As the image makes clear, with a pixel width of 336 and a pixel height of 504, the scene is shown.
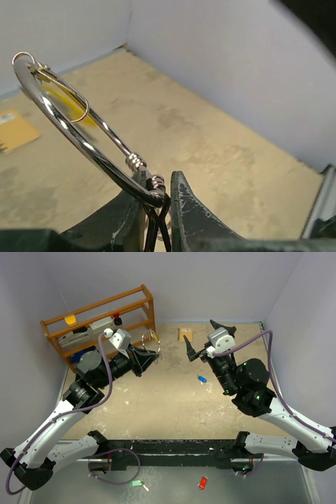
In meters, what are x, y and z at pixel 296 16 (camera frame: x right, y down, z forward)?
(0.069, -0.059, 0.157)

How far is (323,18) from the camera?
152mm

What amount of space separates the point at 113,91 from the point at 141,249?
0.733m

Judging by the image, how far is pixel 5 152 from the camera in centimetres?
59.6

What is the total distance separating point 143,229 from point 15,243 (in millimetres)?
80

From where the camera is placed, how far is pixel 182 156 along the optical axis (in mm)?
701

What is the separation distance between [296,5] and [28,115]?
659mm

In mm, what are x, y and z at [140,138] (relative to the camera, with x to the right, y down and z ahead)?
(-64, 30, 713)

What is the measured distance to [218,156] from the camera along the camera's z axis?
72.9cm

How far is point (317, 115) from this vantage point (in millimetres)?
725

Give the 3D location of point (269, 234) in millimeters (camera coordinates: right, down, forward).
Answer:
(210, 224, 601)

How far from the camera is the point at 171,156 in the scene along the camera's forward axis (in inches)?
27.24

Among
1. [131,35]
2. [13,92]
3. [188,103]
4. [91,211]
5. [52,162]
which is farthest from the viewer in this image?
[131,35]

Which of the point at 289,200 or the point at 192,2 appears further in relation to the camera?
the point at 192,2

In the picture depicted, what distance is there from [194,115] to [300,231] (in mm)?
387

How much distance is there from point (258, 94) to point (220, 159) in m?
0.219

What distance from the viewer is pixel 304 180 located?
736 mm

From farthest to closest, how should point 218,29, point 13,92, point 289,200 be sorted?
1. point 218,29
2. point 13,92
3. point 289,200

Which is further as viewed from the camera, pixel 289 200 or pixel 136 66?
pixel 136 66

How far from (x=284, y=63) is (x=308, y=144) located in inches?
8.95

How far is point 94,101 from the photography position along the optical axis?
0.767 meters

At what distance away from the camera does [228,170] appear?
702 millimetres

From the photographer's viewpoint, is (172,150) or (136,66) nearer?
(172,150)
